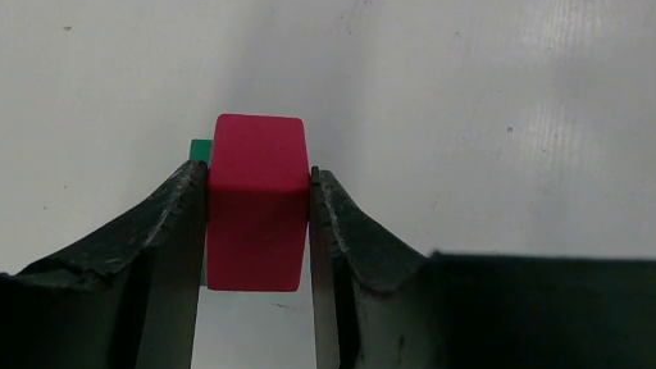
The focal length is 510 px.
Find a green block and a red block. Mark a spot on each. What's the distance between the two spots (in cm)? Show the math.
Green block: pixel (200, 147), depth ≈ 21.4 cm
Red block: pixel (260, 173), depth ≈ 15.1 cm
Offset in the image plane ≈ 2.8 cm
Depth offset = 21.4 − 15.1 = 6.3 cm
Straight-line distance = √(offset in the image plane² + depth offset²) = √(2.8² + 6.3²) = 6.9 cm
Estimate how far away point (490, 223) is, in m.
0.281
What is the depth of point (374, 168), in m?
0.287
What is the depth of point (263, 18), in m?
0.307
